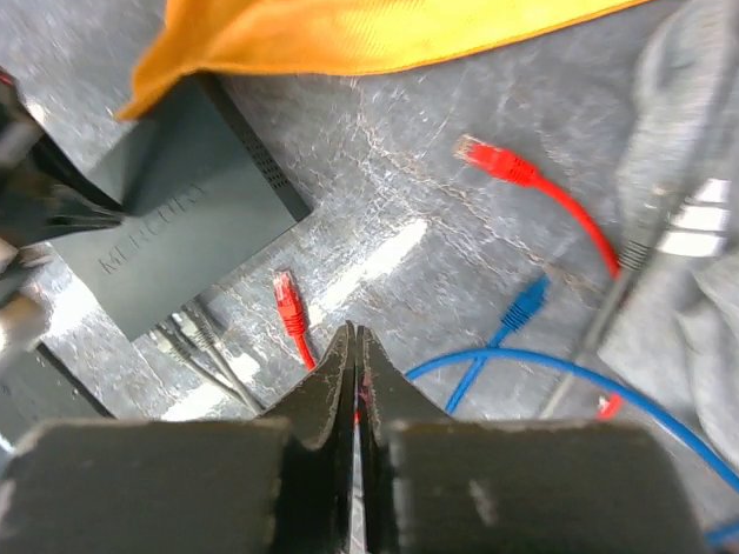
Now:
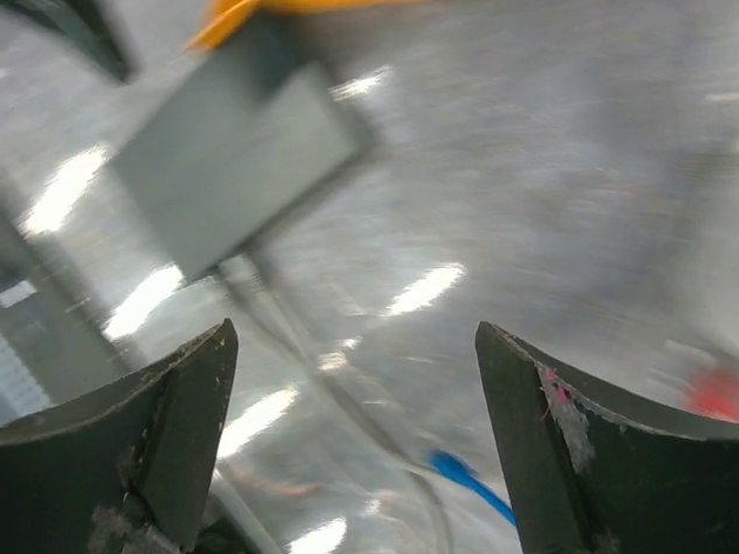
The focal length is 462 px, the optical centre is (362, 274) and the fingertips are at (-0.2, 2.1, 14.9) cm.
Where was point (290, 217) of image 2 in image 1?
[231, 276]
